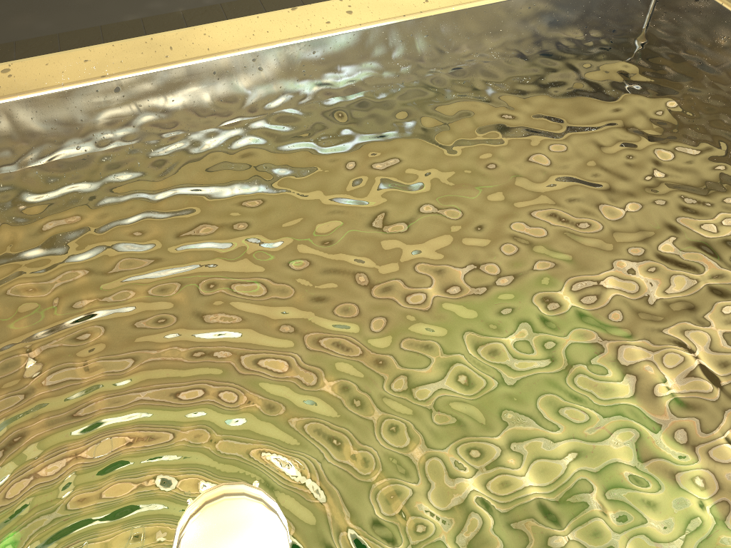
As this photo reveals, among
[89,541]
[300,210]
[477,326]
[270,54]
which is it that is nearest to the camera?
[89,541]

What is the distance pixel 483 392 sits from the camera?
0.68 metres

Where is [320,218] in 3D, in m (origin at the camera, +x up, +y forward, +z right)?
(0.06, 0.85, -0.06)

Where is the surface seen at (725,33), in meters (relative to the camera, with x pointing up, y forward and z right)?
(0.36, 1.00, 0.57)

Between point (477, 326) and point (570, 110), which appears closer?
point (477, 326)

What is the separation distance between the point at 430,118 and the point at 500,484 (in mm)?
579

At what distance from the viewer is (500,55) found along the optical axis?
1.08m

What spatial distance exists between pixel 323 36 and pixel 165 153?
0.29 metres

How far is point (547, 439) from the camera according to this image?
0.64 metres

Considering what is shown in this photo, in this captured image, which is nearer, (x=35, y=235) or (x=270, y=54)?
(x=35, y=235)

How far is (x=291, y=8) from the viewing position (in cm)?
99

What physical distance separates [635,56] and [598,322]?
0.59 m

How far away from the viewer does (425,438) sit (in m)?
0.64

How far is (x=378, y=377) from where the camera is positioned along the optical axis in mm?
692

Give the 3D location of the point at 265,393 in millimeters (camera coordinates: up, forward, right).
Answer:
(-138, 677, -107)

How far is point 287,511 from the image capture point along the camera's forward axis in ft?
1.96

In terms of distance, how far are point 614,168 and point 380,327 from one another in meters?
0.43

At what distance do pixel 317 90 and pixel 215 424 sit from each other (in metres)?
0.57

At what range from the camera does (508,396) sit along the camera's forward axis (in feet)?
2.21

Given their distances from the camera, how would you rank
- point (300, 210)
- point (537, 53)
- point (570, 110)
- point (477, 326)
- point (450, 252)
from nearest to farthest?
point (477, 326) → point (450, 252) → point (300, 210) → point (570, 110) → point (537, 53)

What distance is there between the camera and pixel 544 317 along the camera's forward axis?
0.74m

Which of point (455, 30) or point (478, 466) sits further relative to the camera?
point (455, 30)

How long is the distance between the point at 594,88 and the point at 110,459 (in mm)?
892
